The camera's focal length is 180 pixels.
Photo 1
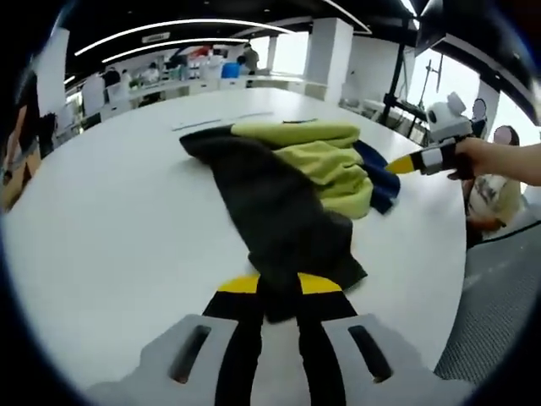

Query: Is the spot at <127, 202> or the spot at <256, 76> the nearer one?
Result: the spot at <127, 202>
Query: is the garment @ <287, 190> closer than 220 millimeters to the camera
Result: yes
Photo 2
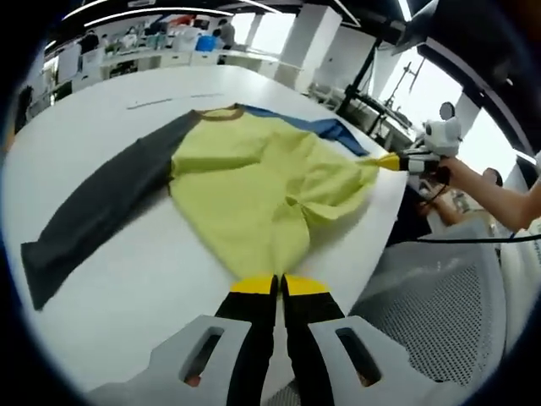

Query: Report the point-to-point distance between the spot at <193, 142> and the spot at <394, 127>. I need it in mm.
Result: approximately 2097 millimeters
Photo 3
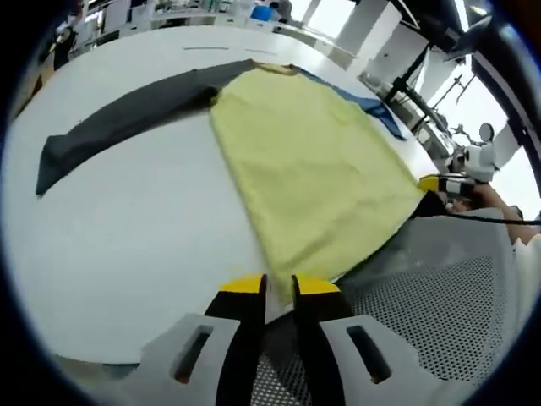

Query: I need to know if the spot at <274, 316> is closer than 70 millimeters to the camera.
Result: no
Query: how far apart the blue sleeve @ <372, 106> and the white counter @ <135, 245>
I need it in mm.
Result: approximately 562 millimeters
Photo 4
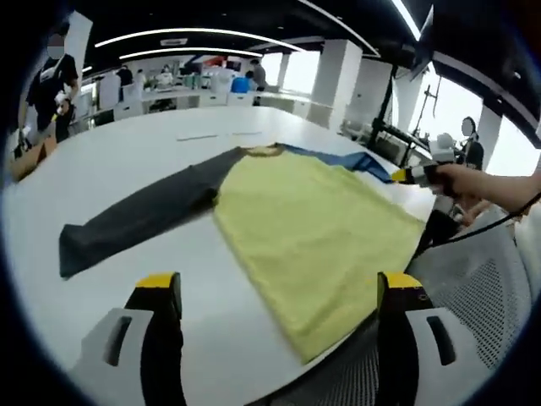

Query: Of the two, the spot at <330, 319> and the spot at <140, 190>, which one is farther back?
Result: the spot at <140, 190>
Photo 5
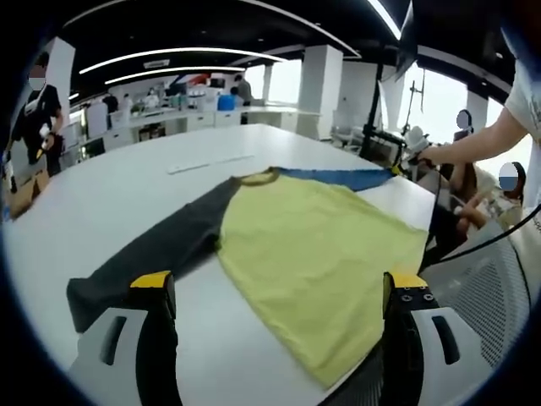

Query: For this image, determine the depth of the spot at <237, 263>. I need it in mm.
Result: approximately 230 millimeters
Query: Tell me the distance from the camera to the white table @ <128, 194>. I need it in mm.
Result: approximately 350 millimeters
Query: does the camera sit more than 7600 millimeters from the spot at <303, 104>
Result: no
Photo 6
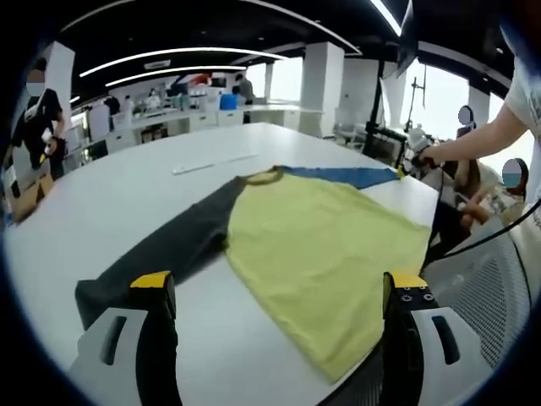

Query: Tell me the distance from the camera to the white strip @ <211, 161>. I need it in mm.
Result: approximately 556 millimeters
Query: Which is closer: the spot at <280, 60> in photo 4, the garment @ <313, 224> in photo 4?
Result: the garment @ <313, 224> in photo 4
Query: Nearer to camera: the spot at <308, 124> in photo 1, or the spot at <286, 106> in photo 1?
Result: the spot at <308, 124> in photo 1
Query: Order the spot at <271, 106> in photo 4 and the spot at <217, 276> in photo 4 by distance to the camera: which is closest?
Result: the spot at <217, 276> in photo 4
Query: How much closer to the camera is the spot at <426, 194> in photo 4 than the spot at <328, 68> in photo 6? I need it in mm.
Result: 2754 millimeters
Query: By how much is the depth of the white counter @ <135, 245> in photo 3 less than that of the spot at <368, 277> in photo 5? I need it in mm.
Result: 118 millimeters
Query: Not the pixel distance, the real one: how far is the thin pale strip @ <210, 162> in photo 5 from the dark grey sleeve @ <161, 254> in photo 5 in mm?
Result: approximately 378 millimeters
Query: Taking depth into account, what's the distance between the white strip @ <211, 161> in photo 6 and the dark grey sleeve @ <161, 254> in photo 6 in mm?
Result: approximately 390 millimeters
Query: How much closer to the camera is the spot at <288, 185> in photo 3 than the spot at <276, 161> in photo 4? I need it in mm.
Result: 234 millimeters
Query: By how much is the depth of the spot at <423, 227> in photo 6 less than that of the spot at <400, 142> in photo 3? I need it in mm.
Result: 81 millimeters
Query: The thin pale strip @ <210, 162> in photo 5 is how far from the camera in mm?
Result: approximately 541 millimeters
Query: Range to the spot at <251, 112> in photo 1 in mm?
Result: approximately 484 millimeters
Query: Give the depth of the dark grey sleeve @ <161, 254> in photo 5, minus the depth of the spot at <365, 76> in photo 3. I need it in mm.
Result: -2191 millimeters
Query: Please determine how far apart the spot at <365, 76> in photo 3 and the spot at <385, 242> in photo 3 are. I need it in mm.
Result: approximately 3513 millimeters
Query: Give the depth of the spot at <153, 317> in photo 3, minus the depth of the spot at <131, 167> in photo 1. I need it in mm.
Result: -142 millimeters
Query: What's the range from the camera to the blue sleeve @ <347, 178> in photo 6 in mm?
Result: approximately 494 millimeters
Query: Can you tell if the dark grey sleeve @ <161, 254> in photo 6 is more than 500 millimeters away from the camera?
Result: no
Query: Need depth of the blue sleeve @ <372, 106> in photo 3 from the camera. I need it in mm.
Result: approximately 401 millimeters
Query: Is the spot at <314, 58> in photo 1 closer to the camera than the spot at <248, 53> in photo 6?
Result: yes
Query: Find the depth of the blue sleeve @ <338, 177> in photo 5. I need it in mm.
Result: approximately 504 millimeters
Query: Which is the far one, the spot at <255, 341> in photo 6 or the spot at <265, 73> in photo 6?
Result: the spot at <265, 73> in photo 6
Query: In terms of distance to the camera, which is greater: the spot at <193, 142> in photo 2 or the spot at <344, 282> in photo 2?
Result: the spot at <193, 142> in photo 2
